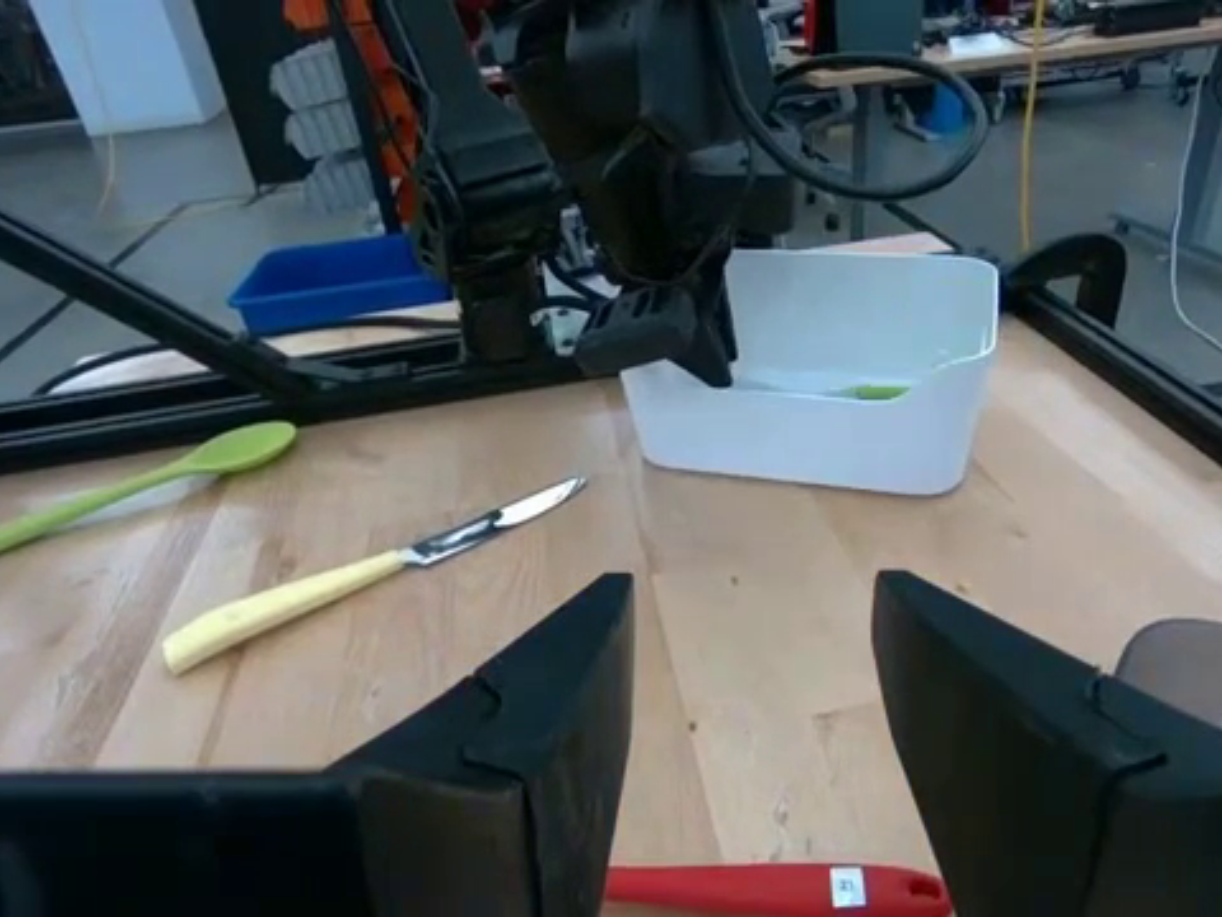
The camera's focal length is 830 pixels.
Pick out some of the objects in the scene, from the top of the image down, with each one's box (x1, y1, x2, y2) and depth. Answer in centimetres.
1. white plastic bin: [270, 38, 346, 112], 235.1 cm
2. white plastic bin: [285, 99, 362, 160], 243.3 cm
3. blue plastic bin: [229, 234, 451, 334], 217.8 cm
4. white plastic bin: [621, 250, 998, 494], 52.5 cm
5. knife with yellow handle: [163, 476, 586, 675], 37.1 cm

